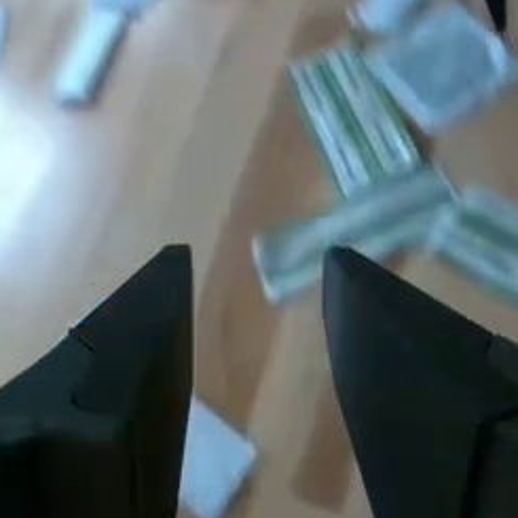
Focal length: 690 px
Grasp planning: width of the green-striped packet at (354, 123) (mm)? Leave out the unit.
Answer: 38
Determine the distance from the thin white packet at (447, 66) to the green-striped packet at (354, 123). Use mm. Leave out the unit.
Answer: 50
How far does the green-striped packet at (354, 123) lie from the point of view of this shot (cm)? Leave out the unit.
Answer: 32.2
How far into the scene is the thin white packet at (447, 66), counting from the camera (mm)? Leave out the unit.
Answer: 315
